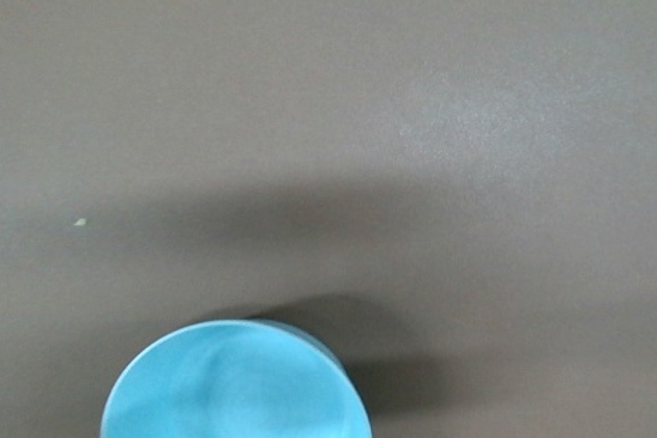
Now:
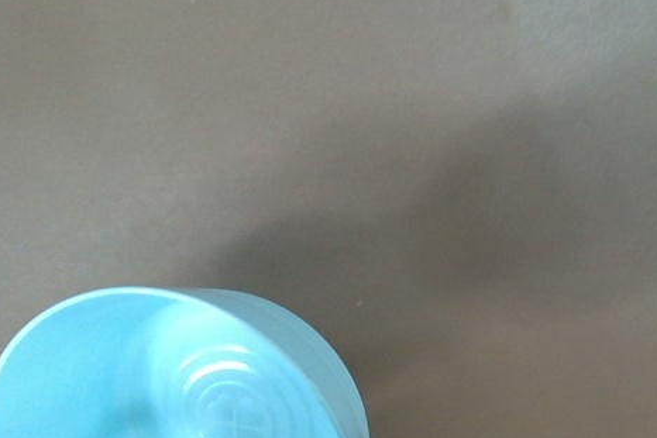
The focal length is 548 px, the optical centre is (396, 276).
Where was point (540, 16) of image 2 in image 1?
[15, 274]
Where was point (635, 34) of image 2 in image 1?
[98, 317]
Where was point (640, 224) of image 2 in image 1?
out of view
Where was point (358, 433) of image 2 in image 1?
moved
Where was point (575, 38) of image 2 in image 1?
[45, 304]
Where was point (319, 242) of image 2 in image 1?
out of view
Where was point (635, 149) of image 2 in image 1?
[88, 417]
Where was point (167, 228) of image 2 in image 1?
out of view
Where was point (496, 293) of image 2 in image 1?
out of view
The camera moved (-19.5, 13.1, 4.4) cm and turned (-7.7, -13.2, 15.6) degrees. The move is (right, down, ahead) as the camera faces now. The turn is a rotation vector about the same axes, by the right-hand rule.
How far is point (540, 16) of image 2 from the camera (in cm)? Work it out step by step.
Same point in image 1: (15, 274)
Lens distortion: small
Without the rotation = (15, 274) rotated by (7.7, 13.2, -15.6) degrees = (180, 280)
Parallax in x = 180 - 540 = -360 px
Pixels from centre = 180 - 396 = -216 px
Depth = (focal length * move right - pixels from centre * move ahead) / parallax = (548 * (-19.5) - (-216) * 4.4) / (-360) = (-10686 - (-950.4)) / (-360) = -9735.6 / (-360) = 27.0 cm
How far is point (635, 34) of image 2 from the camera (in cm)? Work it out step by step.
Same point in image 1: (98, 317)
Lens distortion: small
Without the rotation = (98, 317) rotated by (7.7, 13.2, -15.6) degrees = (256, 299)
Parallax in x = 256 - 635 = -379 px
Pixels from centre = 256 - 396 = -140 px
Depth = (focal length * move right - pixels from centre * move ahead) / parallax = (548 * (-19.5) - (-140) * 4.4) / (-379) = (-10686 - (-616)) / (-379) = -10070 / (-379) = 26.6 cm
